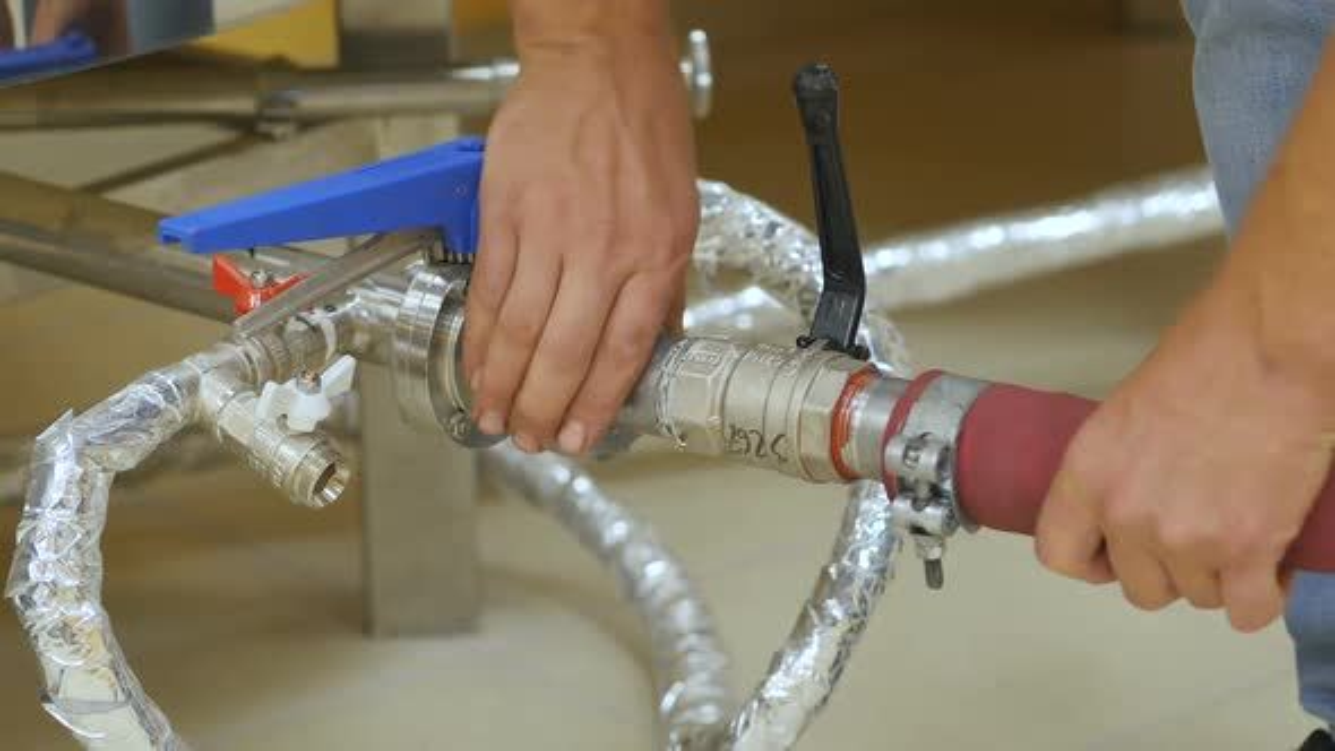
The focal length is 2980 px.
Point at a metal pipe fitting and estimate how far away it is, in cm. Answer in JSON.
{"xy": [745, 403], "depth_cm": 135.9}
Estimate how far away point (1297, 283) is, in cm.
124.7
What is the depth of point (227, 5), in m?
1.531
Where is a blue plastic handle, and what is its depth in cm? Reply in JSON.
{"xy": [351, 204], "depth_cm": 137.4}
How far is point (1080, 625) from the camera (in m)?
1.976
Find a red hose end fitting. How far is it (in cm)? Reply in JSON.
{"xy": [901, 419], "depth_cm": 131.9}
